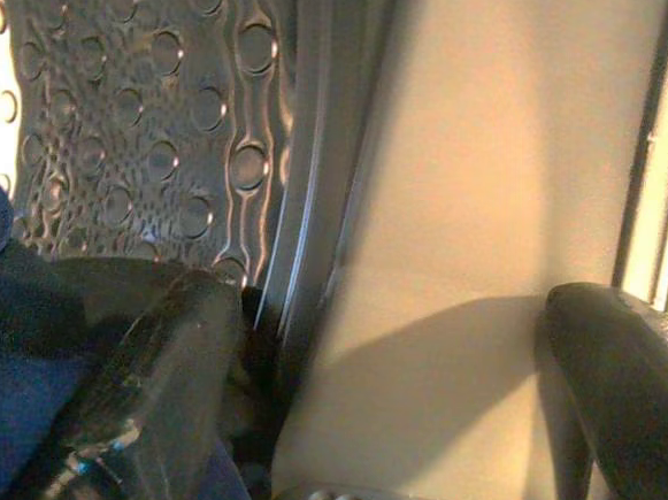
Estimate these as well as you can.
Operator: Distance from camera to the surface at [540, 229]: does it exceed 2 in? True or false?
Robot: True
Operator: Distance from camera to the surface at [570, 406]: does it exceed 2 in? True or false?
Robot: True
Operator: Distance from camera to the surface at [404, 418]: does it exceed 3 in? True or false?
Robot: True
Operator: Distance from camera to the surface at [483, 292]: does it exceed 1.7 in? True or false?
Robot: True
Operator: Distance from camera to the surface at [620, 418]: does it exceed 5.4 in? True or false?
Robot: False
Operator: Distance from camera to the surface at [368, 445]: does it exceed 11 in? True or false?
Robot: False
